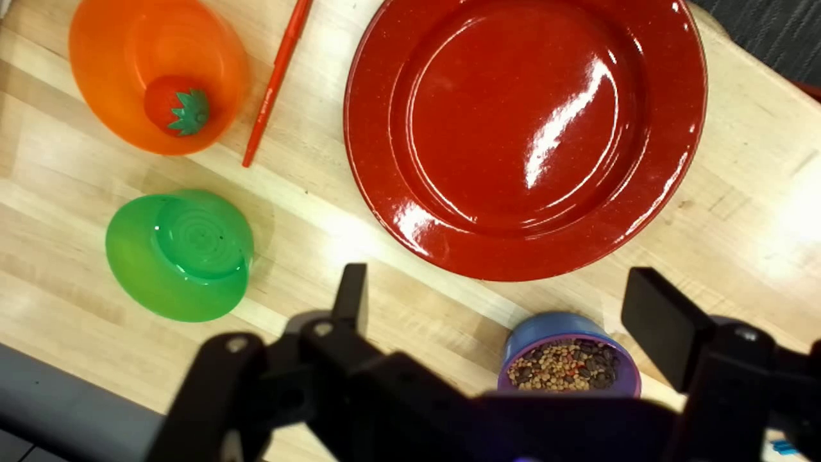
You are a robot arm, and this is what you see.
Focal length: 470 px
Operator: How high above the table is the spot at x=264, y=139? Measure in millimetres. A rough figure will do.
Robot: 0
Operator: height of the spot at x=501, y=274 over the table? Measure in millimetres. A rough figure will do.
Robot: 22
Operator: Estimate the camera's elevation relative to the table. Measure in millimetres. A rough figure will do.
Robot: 378
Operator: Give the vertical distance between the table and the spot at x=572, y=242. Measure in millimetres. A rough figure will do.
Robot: 17
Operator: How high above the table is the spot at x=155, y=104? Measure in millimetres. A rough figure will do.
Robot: 42
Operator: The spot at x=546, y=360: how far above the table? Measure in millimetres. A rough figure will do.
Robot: 27
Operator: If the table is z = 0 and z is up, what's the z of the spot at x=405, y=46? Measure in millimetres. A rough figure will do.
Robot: 16
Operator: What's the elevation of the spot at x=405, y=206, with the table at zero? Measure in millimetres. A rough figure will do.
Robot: 20
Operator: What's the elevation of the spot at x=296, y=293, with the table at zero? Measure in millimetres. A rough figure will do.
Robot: 0
